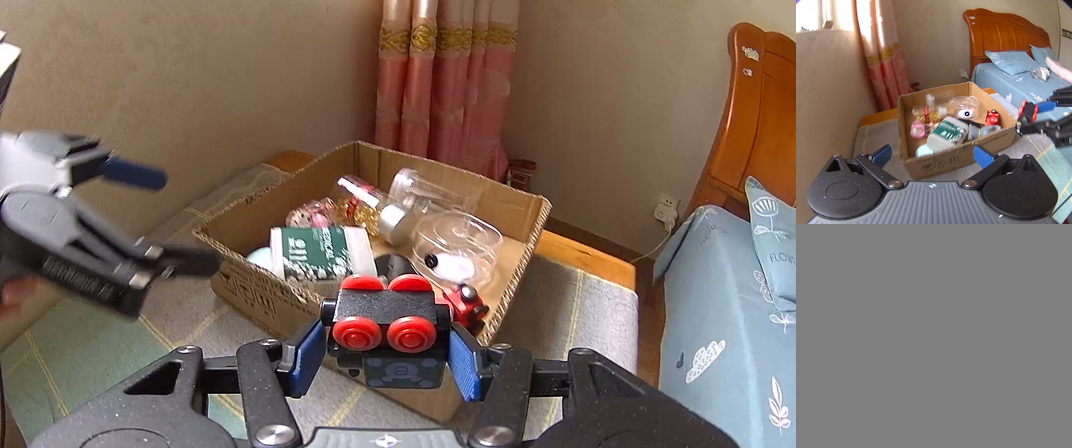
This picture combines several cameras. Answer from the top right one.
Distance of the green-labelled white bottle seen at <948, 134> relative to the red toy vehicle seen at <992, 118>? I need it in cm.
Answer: 12 centimetres.
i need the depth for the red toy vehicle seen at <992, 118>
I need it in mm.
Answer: 278 millimetres.
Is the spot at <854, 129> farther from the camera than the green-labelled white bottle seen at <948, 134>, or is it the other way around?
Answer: The spot at <854, 129>.
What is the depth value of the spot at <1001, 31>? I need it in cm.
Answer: 108 centimetres.
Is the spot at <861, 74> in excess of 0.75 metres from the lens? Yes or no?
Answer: No.
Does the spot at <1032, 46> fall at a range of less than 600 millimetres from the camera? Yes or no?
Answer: No.
